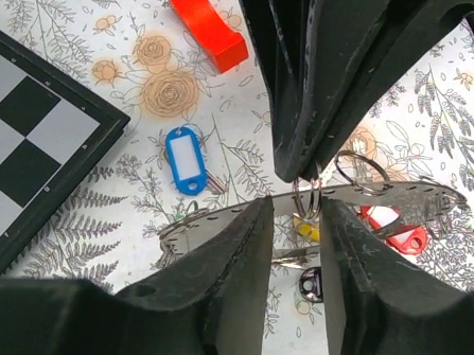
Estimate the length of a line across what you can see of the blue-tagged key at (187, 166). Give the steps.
Physical size ≈ 4.7 cm
Opposite edges: (178, 129), (195, 194)
Size in the image = √((195 − 178)² + (194 − 129)²) = 67 px
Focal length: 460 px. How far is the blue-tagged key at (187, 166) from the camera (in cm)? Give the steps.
Distance from the camera = focal length × physical size / size in the image = 460 × 4.7 / 67 = 32.3 cm
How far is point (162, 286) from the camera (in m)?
0.07
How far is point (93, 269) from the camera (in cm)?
29.3
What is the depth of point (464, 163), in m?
0.31
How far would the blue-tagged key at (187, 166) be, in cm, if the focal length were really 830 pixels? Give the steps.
Distance from the camera = focal length × physical size / size in the image = 830 × 4.7 / 67 = 58.2 cm
